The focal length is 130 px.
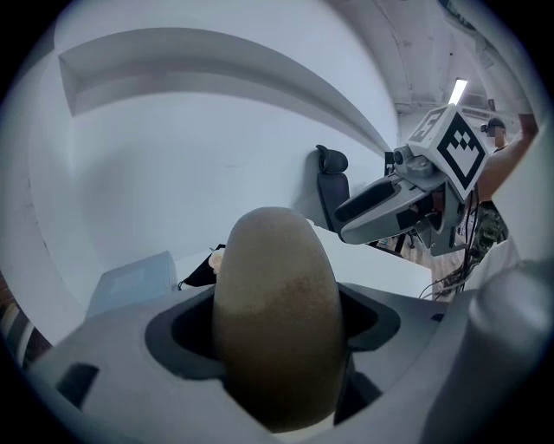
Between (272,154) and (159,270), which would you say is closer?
(159,270)

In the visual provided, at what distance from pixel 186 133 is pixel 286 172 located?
1.554 ft

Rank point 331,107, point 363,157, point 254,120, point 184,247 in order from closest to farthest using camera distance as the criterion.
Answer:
point 184,247 < point 254,120 < point 331,107 < point 363,157

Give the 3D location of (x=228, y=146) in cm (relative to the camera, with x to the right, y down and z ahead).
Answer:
(-19.0, -28.3, 45.3)

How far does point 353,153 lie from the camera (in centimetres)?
108.5

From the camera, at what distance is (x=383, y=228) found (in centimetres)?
10.0

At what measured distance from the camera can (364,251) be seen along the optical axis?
1.337ft

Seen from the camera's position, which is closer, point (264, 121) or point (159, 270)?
point (159, 270)

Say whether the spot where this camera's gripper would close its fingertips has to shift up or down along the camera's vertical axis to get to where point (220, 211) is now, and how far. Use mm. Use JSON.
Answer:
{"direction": "up", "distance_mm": 88}

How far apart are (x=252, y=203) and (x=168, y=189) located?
336 mm

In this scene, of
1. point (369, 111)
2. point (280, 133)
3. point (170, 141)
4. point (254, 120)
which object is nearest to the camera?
point (170, 141)

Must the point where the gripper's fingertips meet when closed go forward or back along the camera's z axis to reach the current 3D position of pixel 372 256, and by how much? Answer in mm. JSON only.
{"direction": "forward", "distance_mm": 265}

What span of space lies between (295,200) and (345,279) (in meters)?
0.52

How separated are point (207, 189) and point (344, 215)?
458 millimetres

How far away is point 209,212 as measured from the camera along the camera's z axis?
469mm

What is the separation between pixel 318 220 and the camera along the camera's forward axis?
93.1 centimetres

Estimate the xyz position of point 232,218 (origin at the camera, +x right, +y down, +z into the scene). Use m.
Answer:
(-0.188, -0.007, 0.535)

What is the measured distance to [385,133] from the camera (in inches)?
52.81

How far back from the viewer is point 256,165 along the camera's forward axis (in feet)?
1.80

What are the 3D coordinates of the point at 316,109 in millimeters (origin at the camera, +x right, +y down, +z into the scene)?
(253, -711, 678)

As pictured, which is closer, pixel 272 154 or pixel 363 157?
pixel 272 154

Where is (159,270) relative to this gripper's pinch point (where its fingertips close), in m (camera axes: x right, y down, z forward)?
(-0.288, 0.067, 0.129)

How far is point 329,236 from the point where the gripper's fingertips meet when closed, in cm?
46.8

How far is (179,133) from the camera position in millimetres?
334

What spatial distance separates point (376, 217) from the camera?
100mm

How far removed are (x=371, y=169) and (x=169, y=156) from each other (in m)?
2.08

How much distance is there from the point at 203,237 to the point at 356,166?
1.44m
